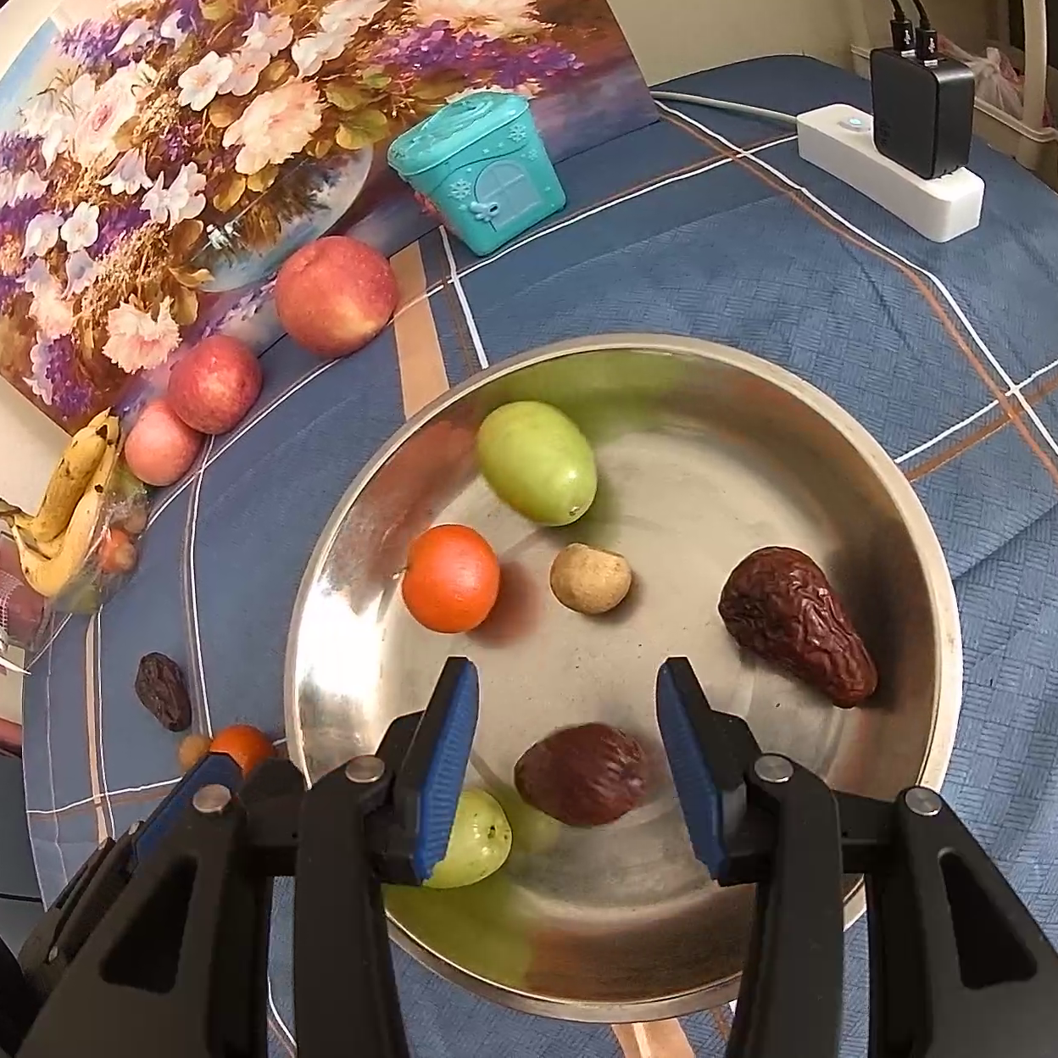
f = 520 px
1. Let me know the depth of the steel bowl at pixel (722, 459). In mm, please. Answer in JSON.
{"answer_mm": 178}
2. How far is the steel bowl at pixel (722, 459) from the power strip at pixel (943, 206) (mm)? Answer in JSON.
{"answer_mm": 185}
3. open gripper how much for the small tan fruit at pixel (590, 581) (mm)? Answer in JSON.
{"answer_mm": 26}
